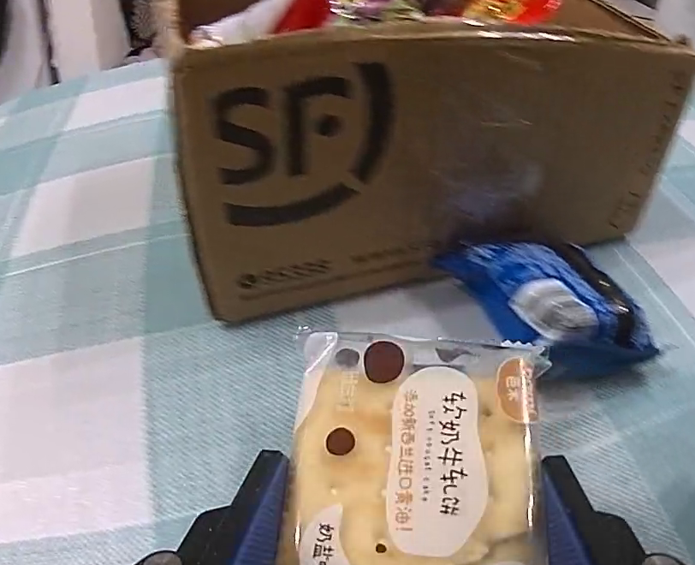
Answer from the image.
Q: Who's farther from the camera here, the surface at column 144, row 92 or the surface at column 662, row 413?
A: the surface at column 144, row 92
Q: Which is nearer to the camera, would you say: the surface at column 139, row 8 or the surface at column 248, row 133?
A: the surface at column 248, row 133
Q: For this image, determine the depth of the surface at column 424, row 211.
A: 21.0 cm
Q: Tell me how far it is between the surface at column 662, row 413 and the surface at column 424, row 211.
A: 13.8 cm
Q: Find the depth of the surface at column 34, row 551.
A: 15.4 cm
